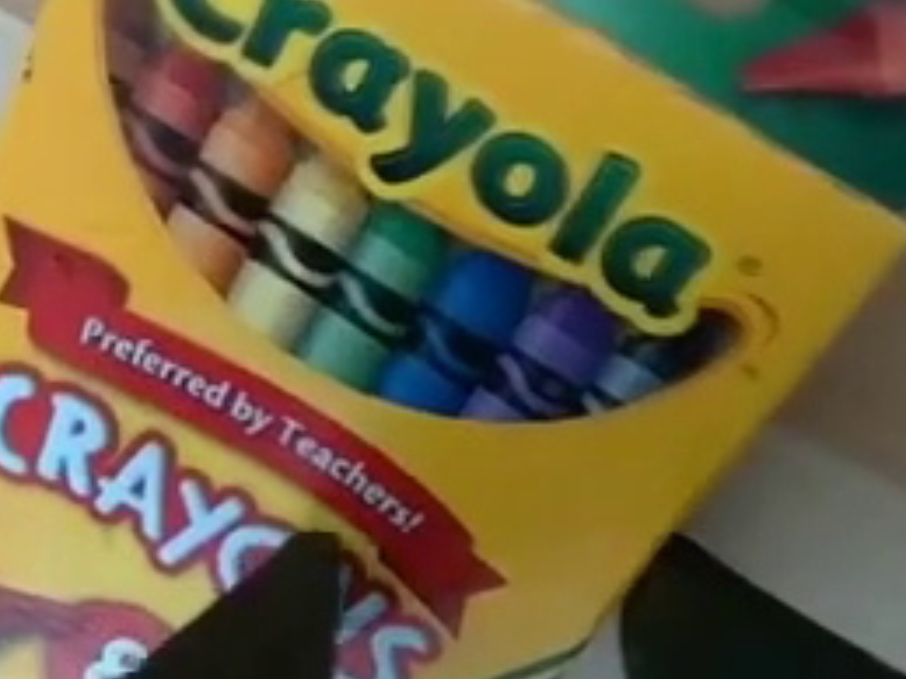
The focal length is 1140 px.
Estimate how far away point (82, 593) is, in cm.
11.2
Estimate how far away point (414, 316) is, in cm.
9.5
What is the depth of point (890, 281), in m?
0.097
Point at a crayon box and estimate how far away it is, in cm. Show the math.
Position in the image: (299, 505)
Edge pixels: (27, 63), (705, 495)
Apparent span = sqrt((705 - 27)**2 + (495 - 63)**2) = 804 px
Physical span ~ 6.8 cm
Distance = focal length * physical span / apparent span = 1140 * 6.8 / 804 = 9.6 cm
